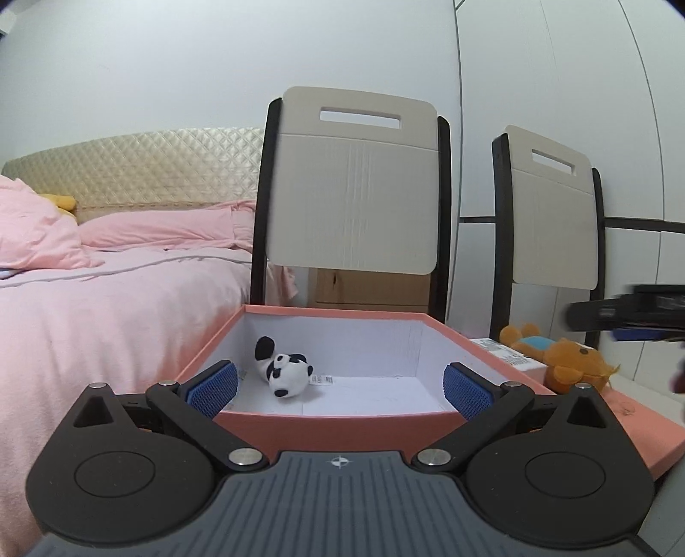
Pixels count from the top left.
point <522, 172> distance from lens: 0.543 m.
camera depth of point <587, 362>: 0.329 m.
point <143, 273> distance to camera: 0.371 m.
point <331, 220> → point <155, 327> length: 0.347 m.
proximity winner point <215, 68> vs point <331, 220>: Point <331, 220>.
